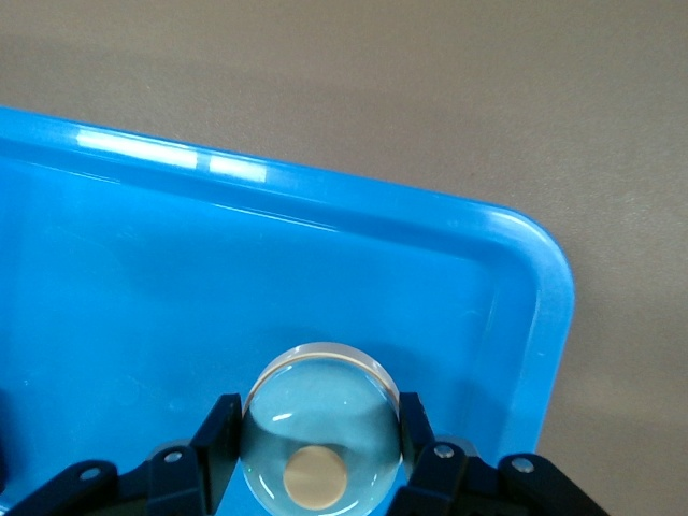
Question: Am I right that the point at 583,200 is closer to the camera than the blue bell at 319,441, or not? Return a boolean.
Answer: false

Question: Which is nearer to the camera, would you say: the point at 101,114 or the point at 541,67?
Answer: the point at 541,67

Question: Is the point at 281,479 set back farther from the camera than the point at 267,270? Return a boolean.
Answer: false

Question: How much distance separates the camera from the point at 568,456 in millimetres?
Answer: 190 mm

Question: Measure the straight-line distance from the blue bell at 319,441 to the point at 541,67. Answer in millimetres.
Answer: 178 mm

Question: Could you estimate how far the point at 192,104 is from the camera in millimetres?
Answer: 208 mm

